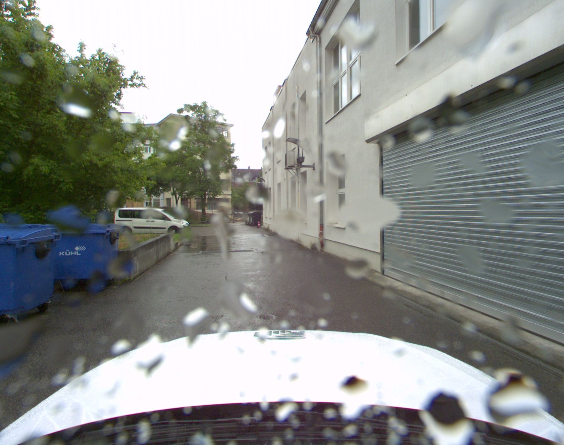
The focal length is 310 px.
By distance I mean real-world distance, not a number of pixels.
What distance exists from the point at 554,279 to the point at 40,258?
6793 millimetres

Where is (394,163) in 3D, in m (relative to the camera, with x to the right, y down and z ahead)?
(2.50, -1.31, 6.98)

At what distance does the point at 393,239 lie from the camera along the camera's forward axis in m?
7.22

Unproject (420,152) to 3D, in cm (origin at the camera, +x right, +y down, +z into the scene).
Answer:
(270, -136, 612)

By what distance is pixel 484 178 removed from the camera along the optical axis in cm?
469

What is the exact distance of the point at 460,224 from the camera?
520 cm

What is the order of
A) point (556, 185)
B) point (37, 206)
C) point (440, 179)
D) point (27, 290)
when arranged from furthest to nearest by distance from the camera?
point (37, 206) > point (440, 179) > point (27, 290) > point (556, 185)

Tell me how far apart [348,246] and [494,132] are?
571 centimetres

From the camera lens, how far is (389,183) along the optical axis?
732 centimetres

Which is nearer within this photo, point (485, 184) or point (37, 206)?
point (485, 184)

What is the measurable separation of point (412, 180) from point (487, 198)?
1.80 metres

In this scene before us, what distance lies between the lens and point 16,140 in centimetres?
774

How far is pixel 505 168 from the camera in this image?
435 cm

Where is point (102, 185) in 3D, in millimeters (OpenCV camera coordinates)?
(-5741, -1181, 9816)

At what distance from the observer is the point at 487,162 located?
4609mm

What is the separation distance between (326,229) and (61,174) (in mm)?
8512

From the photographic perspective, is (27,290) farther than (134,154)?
No

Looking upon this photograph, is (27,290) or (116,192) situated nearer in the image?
(27,290)

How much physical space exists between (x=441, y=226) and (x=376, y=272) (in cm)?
264

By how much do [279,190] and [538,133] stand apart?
17.1m

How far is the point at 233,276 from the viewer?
25.0 feet

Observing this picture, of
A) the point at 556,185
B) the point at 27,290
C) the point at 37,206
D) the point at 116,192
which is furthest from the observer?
the point at 116,192

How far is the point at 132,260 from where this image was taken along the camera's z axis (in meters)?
6.97
